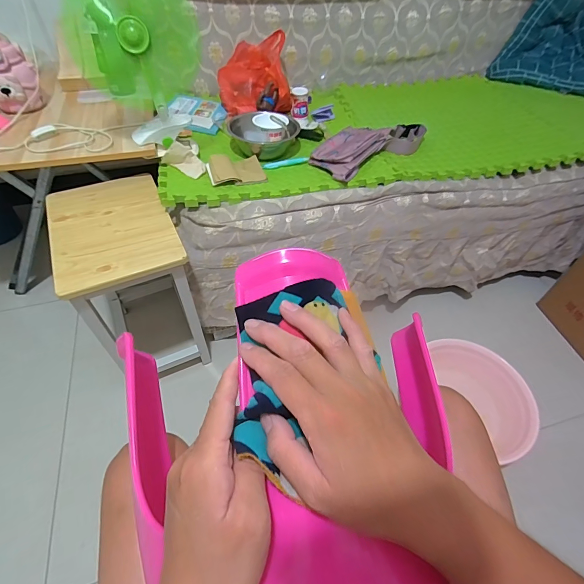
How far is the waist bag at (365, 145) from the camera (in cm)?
94.7
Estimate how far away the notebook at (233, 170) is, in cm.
84.1
